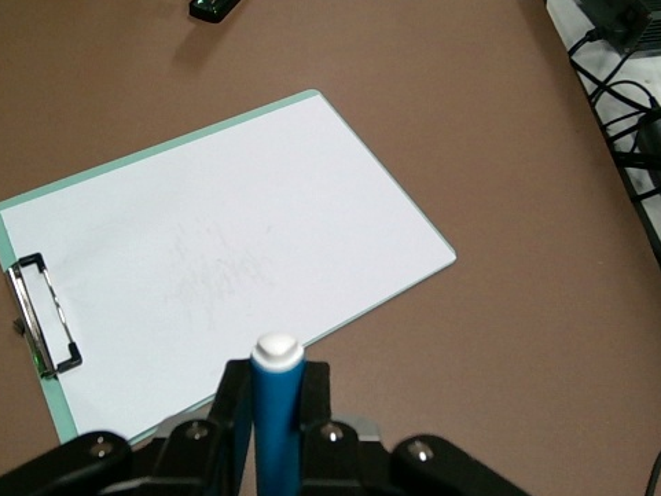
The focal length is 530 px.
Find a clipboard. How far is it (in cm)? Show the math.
Position in the image: (261, 221)
Opposite edges: (26, 335), (407, 197)
Size in the image = sqrt((407 - 26)**2 + (335 - 197)**2) = 405 px
Physical size ~ 30.8 cm
Depth = focal length * physical size / size in the image = 530 * 30.8 / 405 = 40.3 cm
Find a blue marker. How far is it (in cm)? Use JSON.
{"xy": [276, 357], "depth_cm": 14.1}
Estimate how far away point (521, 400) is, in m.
0.367
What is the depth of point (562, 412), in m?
0.365
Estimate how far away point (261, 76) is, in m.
0.535
